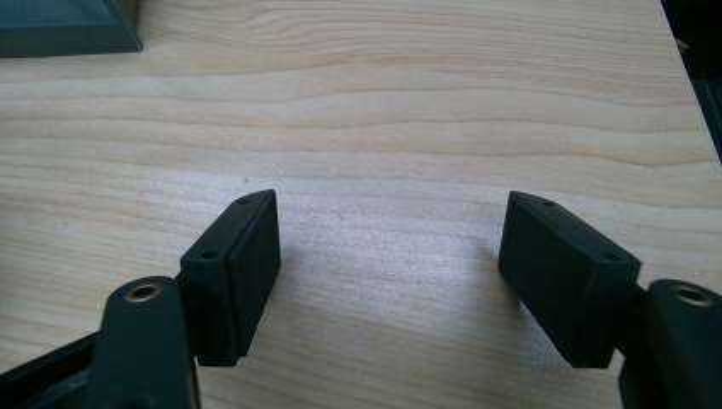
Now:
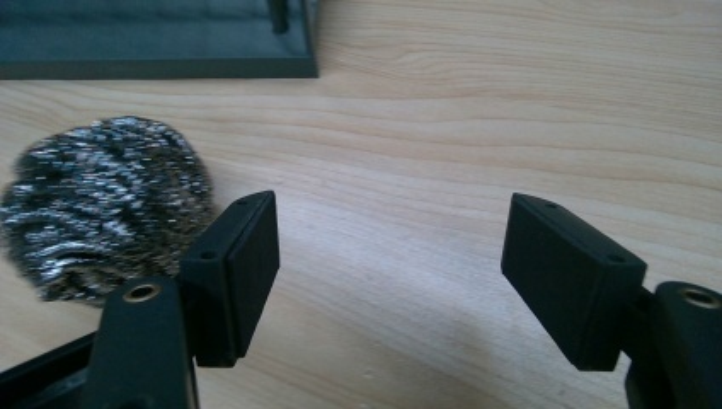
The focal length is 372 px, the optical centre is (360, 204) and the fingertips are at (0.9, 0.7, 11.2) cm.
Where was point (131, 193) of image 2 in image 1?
out of view
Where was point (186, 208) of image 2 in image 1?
out of view
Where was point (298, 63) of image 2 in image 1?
[106, 32]
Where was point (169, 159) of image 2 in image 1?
out of view
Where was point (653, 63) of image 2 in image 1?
[539, 14]
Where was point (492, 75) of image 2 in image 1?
[363, 36]
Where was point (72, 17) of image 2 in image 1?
out of view
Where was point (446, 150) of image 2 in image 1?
[305, 136]
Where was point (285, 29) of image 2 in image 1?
out of view
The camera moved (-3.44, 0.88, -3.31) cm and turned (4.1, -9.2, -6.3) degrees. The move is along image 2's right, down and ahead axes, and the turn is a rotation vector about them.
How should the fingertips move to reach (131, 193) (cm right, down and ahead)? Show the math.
Same point in image 1: out of view, so can't triangulate
Depth by eye ≈ 10.6 cm
Right of the camera = (x − centre x) × depth / focal length = (131 − 360) × 10.6 / 372 = -6.5 cm
Down from the camera = (y − centre y) × depth / focal length = (193 − 204) × 10.6 / 372 = -0.3 cm
From the fingertips = (right, down, depth) − fingertips = (-6.5, -0.3, 10.6) − (0.9, 0.7, 11.2) = (-7.4, -1.0, -0.6) cm
Between the fingers? no
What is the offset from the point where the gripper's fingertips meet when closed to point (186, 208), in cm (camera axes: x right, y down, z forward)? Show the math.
Same point in image 1: out of view, so can't triangulate
Depth by eye ≈ 11.9 cm
Right of the camera = (x − centre x) × depth / focal length = (186 − 360) × 11.9 / 372 = -5.6 cm
Down from the camera = (y − centre y) × depth / focal length = (208 − 204) × 11.9 / 372 = 0.1 cm
From the fingertips = (right, down, depth) − fingertips = (-5.6, 0.1, 11.9) − (0.9, 0.7, 11.2) = (-6.5, -0.6, 0.7) cm
Between the fingers? no
